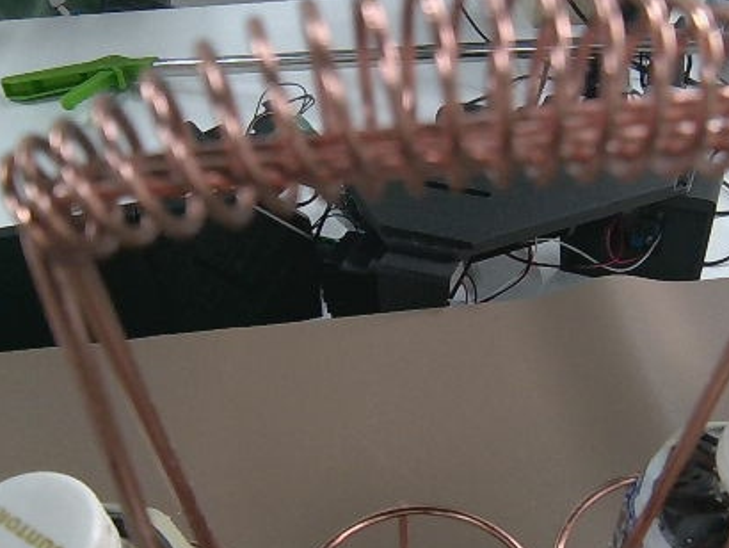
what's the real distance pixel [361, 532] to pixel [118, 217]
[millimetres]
344mm
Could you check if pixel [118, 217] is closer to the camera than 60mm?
No
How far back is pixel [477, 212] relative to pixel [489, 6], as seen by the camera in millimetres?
407mm
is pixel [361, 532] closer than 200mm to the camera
No
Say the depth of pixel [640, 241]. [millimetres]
633mm
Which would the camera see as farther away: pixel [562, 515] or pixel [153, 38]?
Pixel [153, 38]
